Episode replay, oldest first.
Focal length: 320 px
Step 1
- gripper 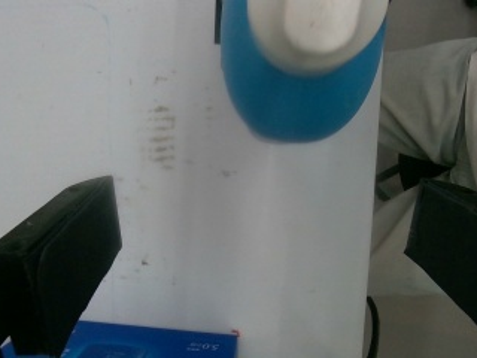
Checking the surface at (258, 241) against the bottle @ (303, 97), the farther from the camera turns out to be the surface at (258, 241).
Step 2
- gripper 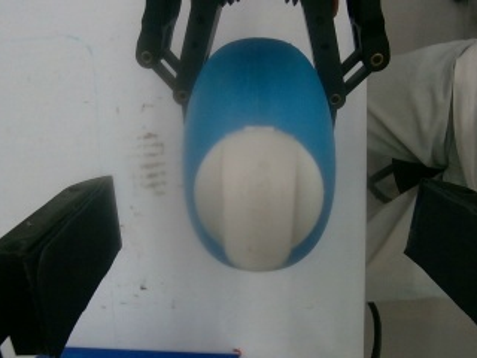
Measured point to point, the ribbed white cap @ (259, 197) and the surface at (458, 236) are 0.047 meters apart.
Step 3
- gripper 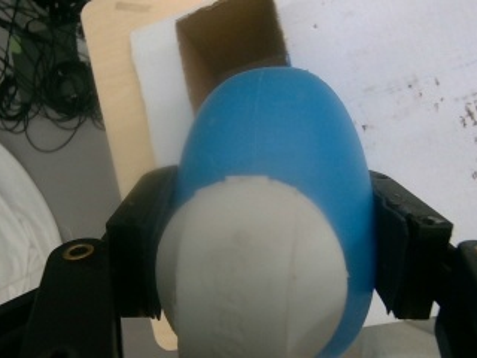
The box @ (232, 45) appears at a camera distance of 0.393 meters.
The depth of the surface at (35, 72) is 1.283 meters.
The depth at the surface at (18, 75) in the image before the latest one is 0.368 meters.
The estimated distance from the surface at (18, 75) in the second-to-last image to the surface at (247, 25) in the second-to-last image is 0.271 meters.
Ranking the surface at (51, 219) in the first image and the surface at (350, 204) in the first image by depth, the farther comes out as the surface at (350, 204) in the first image.
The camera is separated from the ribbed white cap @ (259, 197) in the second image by 0.079 meters.
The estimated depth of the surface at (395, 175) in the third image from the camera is 0.423 meters.
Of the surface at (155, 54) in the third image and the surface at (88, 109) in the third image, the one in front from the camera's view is the surface at (155, 54) in the third image.
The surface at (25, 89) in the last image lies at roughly 1.318 meters from the camera.
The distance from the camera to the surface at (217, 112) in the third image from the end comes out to 0.360 meters.
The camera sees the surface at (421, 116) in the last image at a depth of 0.416 meters.
